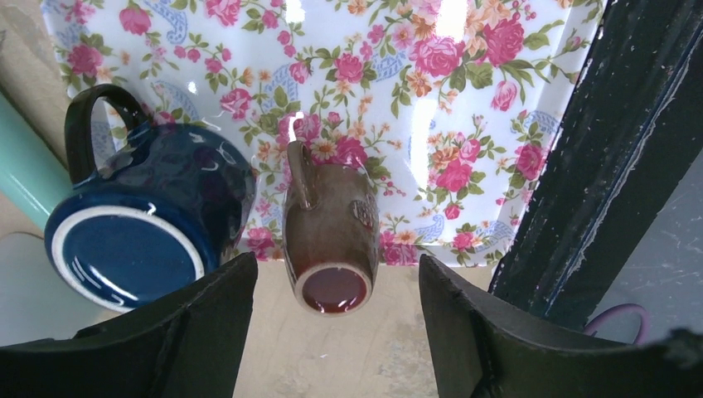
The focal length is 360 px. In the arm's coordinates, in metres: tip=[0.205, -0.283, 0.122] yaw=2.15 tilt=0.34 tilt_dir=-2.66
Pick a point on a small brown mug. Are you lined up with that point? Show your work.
Small brown mug: pixel (332, 224)
Spot straight below the gripper: (339, 163)
Gap right in the picture ≈ -0.004 m
Gap up in the picture ≈ -0.013 m
Picture right, in the arm's axes = (cos(yaw), sin(yaw)) = (cos(2.15), sin(2.15)) = (-0.547, 0.837)
Picture up, in the arm's axes = (-sin(yaw), cos(yaw)) = (-0.837, -0.547)
Move = gap right × picture right + gap up × picture up = -0.004 × (-0.547, 0.837) + (-0.013) × (-0.837, -0.547) = (0.013, 0.004) m
Target = tip + move = (0.205, -0.283) + (0.013, 0.004) = (0.218, -0.279) m
Length of the move = √(0.013² + 0.004²) = 0.014 m
Lined up (within 0.02 m)? 0.014 < 0.02, so yes
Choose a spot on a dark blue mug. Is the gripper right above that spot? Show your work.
Dark blue mug: pixel (141, 224)
Spot straight below the gripper: (339, 163)
Gap right in the picture ≈ -0.090 m
Gap up in the picture ≈ 0.005 m, after correcting for the viewing angle (in raw pixels, the point is below the landing spot)
Picture right, in the arm's axes = (cos(yaw), sin(yaw)) = (cos(2.15), sin(2.15)) = (-0.547, 0.837)
Picture up, in the arm's axes = (-sin(yaw), cos(yaw)) = (-0.837, -0.547)
Move = gap right × picture right + gap up × picture up = -0.090 × (-0.547, 0.837) + 0.005 × (-0.837, -0.547) = (0.045, -0.078) m
Target = tip + move = (0.205, -0.283) + (0.045, -0.078) = (0.250, -0.361) m
Length of the move = √(0.045² + (-0.078)²) = 0.090 m
Lined up (within 0.02 m)? 0.090 ≥ 0.02, so no
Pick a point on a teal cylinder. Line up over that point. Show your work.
Teal cylinder: pixel (21, 170)
Spot straight below the gripper: (339, 163)
Gap right in the picture ≈ -0.186 m
Gap up in the picture ≈ 0.007 m
Picture right, in the arm's axes = (cos(yaw), sin(yaw)) = (cos(2.15), sin(2.15)) = (-0.547, 0.837)
Picture up, in the arm's axes = (-sin(yaw), cos(yaw)) = (-0.837, -0.547)
Move = gap right × picture right + gap up × picture up = -0.186 × (-0.547, 0.837) + 0.007 × (-0.837, -0.547) = (0.096, -0.160) m
Target = tip + move = (0.205, -0.283) + (0.096, -0.160) = (0.301, -0.443) m
Length of the move = √(0.096² + (-0.160)²) = 0.187 m
Lined up to begin with (within 0.02 m)? 0.187 ≥ 0.02, so no
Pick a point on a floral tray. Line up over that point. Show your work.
Floral tray: pixel (464, 99)
Spot straight below the gripper: (339, 163)
Gap right in the picture ≈ 0.081 m
Gap up in the picture ≈ 0.040 m
Picture right, in the arm's axes = (cos(yaw), sin(yaw)) = (cos(2.15), sin(2.15)) = (-0.547, 0.837)
Picture up, in the arm's axes = (-sin(yaw), cos(yaw)) = (-0.837, -0.547)
Move = gap right × picture right + gap up × picture up = 0.081 × (-0.547, 0.837) + 0.040 × (-0.837, -0.547) = (-0.078, 0.046) m
Target = tip + move = (0.205, -0.283) + (-0.078, 0.046) = (0.127, -0.237) m
Length of the move = √((-0.078)² + 0.046²) = 0.091 m
Lined up to begin with (within 0.02 m)? 0.091 ≥ 0.02, so no
